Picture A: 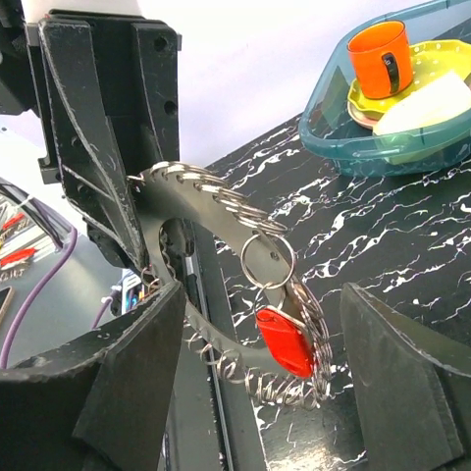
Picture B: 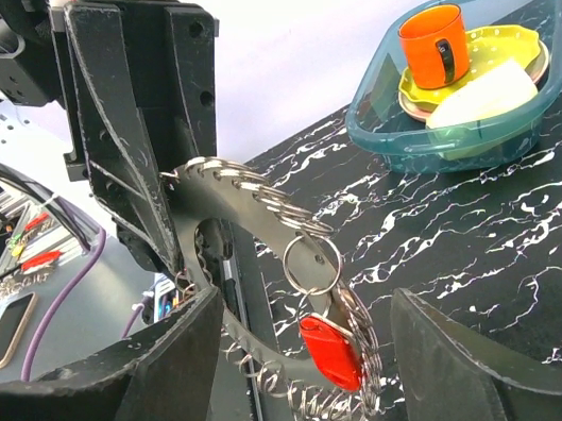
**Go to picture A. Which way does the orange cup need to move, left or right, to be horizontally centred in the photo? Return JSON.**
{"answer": "left"}

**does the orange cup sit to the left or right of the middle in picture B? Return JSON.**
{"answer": "right"}

